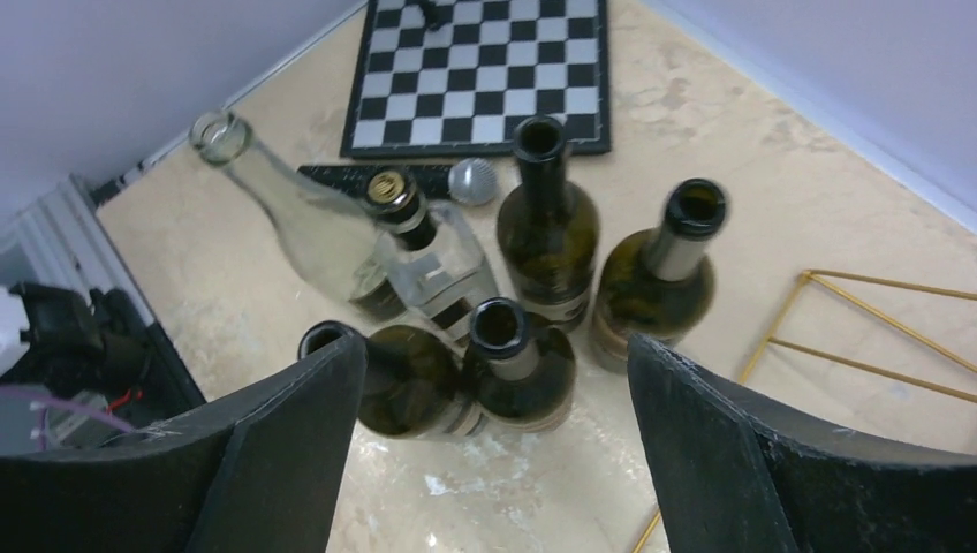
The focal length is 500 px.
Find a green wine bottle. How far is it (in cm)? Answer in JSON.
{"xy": [520, 365], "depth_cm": 24.7}
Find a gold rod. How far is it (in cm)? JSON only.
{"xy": [853, 363], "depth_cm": 46.3}
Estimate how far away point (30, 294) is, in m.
0.426
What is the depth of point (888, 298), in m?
0.482
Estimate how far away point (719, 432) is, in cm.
9.0
